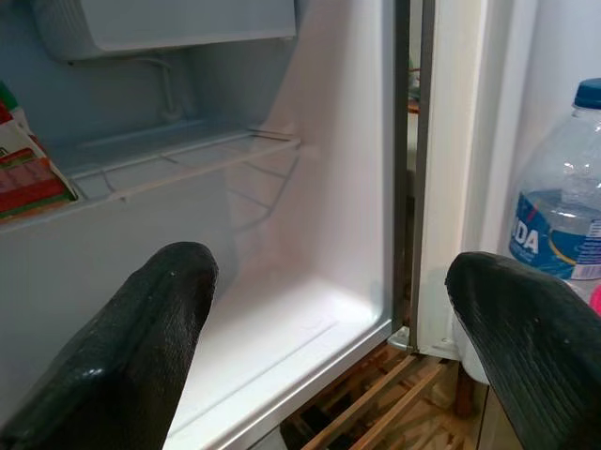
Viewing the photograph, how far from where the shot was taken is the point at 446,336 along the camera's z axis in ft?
1.184

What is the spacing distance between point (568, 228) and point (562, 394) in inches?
9.52

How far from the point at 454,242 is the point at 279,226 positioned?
242mm

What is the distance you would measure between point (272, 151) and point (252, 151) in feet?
0.091

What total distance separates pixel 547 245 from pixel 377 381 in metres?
0.211

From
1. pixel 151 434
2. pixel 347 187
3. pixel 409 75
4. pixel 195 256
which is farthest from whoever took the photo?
pixel 347 187

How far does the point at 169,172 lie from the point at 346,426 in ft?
0.929

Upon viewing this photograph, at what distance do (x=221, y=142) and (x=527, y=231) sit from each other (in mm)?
314

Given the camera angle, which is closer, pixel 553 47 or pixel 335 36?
pixel 553 47

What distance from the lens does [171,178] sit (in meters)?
0.344

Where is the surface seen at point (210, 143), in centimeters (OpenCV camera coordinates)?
(-10.4, -9.2, 42.9)

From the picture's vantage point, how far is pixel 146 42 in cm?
27.0

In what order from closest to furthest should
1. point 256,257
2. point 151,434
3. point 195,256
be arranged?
1. point 151,434
2. point 195,256
3. point 256,257

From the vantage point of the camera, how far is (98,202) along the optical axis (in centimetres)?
29.6

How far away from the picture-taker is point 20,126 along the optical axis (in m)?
0.256

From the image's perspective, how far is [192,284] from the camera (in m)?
0.083

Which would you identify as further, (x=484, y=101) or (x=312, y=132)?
(x=312, y=132)

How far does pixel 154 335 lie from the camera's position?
6.5cm

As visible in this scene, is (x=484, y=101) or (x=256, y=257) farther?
(x=256, y=257)

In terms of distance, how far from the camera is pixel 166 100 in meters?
0.514

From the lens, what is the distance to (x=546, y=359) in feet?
0.214

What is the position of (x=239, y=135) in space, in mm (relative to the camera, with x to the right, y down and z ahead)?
(-74, -106, 449)

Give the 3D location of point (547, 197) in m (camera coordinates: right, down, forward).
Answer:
(0.171, -0.020, 0.268)
